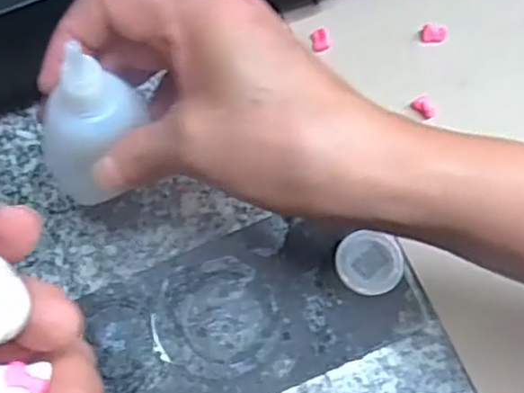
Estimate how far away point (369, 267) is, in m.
0.29
